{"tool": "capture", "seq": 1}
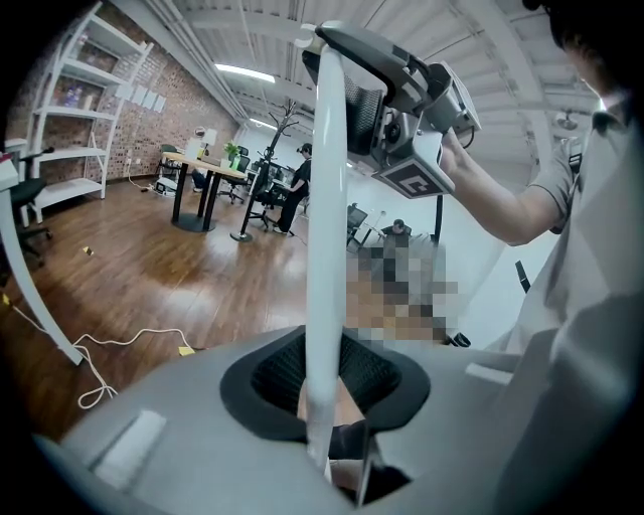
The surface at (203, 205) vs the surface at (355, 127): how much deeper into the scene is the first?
about 1.57 metres

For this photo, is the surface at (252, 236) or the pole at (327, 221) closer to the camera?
the pole at (327, 221)

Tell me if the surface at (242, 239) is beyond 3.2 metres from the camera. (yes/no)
no

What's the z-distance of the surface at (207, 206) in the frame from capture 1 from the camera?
about 1.45 metres

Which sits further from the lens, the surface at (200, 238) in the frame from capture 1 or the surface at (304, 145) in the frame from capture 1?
the surface at (304, 145) in the frame from capture 1

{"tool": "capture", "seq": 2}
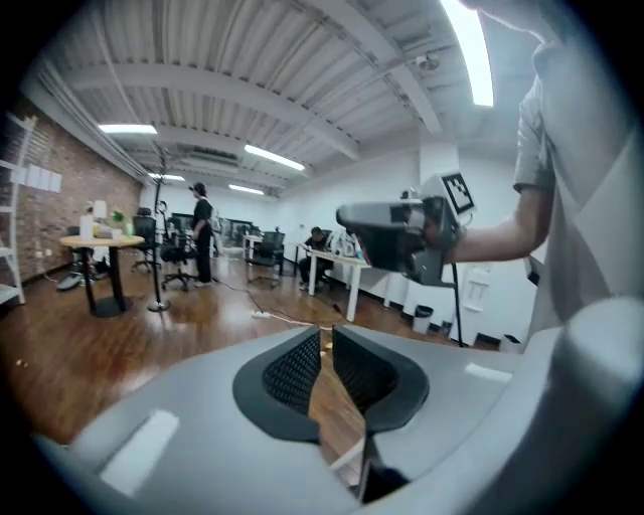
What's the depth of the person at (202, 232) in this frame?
about 1.92 metres

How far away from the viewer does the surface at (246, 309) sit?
about 1.71 metres

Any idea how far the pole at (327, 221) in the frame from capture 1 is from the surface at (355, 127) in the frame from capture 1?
about 0.11 metres

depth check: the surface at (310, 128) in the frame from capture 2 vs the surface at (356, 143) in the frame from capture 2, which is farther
the surface at (356, 143) in the frame from capture 2

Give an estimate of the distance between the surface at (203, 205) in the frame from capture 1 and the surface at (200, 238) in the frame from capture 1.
about 0.66 metres

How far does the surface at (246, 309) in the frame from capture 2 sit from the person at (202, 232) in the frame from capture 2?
about 1.33 metres

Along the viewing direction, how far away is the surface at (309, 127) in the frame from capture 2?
about 1.99 metres

